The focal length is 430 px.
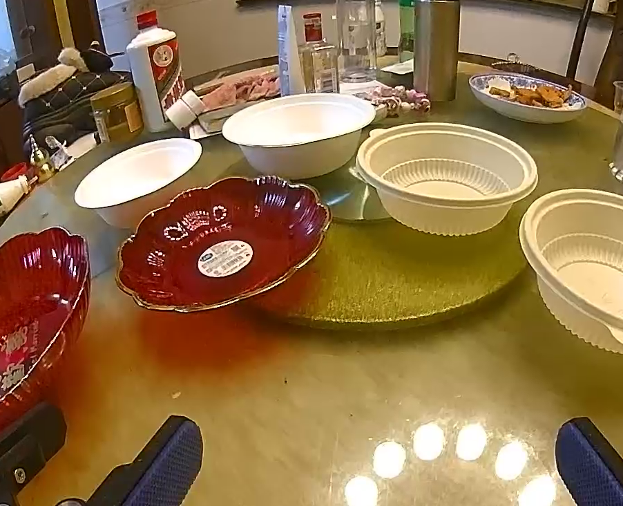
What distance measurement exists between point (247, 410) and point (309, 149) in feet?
0.724

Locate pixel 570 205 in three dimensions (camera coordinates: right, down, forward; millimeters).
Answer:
(188, -39, 270)

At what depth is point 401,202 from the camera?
301mm

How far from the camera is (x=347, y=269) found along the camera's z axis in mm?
319

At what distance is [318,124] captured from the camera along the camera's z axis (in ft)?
1.542

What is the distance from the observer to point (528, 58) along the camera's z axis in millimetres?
1424

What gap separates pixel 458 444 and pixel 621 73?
1406 millimetres

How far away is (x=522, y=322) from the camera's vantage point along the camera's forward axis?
0.283 meters

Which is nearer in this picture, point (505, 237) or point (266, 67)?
point (505, 237)

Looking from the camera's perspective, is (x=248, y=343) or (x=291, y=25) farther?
(x=291, y=25)

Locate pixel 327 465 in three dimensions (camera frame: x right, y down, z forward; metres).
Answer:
(0.006, 0.121, 0.222)

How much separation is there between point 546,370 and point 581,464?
0.626 feet

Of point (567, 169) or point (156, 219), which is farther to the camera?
point (567, 169)

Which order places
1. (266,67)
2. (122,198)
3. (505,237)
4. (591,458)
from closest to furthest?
1. (591,458)
2. (505,237)
3. (122,198)
4. (266,67)

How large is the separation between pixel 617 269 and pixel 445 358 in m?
0.159

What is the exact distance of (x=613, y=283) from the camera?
26.0 centimetres

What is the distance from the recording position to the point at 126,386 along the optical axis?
0.925ft

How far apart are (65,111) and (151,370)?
63.2cm

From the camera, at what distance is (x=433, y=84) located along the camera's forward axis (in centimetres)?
57.4

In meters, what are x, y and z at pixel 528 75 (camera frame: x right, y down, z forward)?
(0.454, -0.405, 0.787)

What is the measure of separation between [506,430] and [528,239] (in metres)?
0.118

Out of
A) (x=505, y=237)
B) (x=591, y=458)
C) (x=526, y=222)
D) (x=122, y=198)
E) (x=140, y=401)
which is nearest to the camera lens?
(x=591, y=458)

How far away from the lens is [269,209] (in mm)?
351
